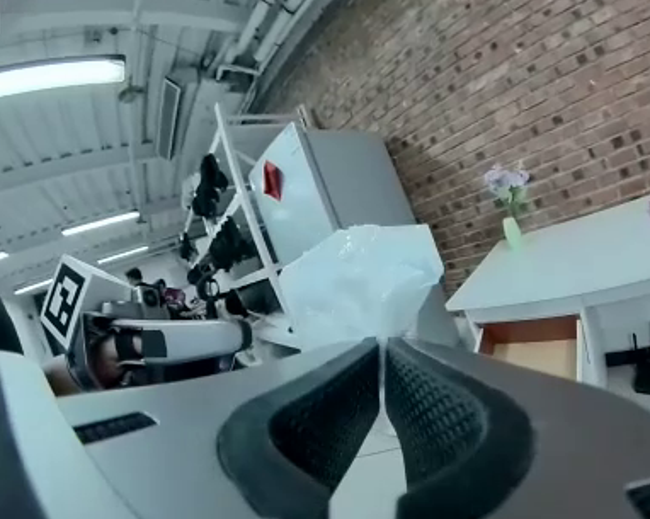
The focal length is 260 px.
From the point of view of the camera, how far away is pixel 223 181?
159.7 centimetres

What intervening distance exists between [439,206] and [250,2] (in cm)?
212.3

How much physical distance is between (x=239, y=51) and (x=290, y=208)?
1.406 m

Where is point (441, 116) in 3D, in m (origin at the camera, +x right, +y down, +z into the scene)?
(0.575, -0.717, 1.067)

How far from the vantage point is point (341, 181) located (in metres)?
1.078

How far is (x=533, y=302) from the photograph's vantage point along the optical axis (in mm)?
507

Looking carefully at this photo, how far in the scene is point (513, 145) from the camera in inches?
34.05

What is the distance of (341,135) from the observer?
1126 millimetres

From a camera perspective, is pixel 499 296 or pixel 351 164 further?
pixel 351 164

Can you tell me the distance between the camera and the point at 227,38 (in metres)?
1.547

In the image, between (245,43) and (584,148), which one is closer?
(584,148)

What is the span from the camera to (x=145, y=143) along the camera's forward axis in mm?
2734

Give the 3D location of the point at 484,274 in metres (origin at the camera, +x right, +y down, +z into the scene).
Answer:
(0.549, 0.072, 0.795)

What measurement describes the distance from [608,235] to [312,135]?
1.186m

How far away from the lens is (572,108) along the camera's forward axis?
1.994ft

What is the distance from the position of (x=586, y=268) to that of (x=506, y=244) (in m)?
0.539

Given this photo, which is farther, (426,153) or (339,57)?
(339,57)

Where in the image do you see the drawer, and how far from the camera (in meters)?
(540,349), 0.615 meters
